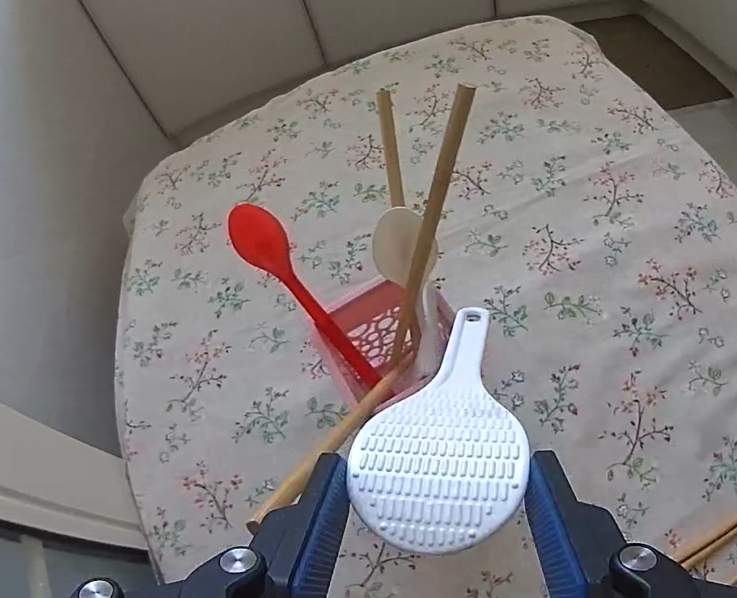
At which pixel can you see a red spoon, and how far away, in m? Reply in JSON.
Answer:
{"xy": [264, 247], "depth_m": 0.256}

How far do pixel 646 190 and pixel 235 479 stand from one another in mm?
440

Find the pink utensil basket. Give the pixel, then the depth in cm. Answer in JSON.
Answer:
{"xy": [369, 336], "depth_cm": 32.5}

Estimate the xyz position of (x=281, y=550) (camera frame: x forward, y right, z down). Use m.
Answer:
(0.081, -0.017, 0.045)

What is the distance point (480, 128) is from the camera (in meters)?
0.491

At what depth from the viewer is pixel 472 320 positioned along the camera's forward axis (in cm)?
16.5

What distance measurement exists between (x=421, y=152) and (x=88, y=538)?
45.6cm

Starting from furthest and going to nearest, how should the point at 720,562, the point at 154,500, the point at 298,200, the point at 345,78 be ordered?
1. the point at 345,78
2. the point at 298,200
3. the point at 154,500
4. the point at 720,562

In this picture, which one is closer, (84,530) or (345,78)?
(84,530)

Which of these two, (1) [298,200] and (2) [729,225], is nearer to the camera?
(2) [729,225]

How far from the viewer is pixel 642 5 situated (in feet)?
3.310

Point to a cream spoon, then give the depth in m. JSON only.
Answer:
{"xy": [399, 247], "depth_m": 0.267}

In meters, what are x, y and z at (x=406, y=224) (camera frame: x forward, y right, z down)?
(0.256, 0.019, -0.039)

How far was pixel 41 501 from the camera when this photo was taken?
264 millimetres

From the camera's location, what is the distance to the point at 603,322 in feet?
1.169

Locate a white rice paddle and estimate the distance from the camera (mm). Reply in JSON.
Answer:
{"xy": [442, 473], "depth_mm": 115}

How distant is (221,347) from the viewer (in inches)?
17.03

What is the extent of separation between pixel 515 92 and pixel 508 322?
289mm

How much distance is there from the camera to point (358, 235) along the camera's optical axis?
45.9cm

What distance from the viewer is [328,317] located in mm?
295

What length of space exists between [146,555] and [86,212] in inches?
20.64
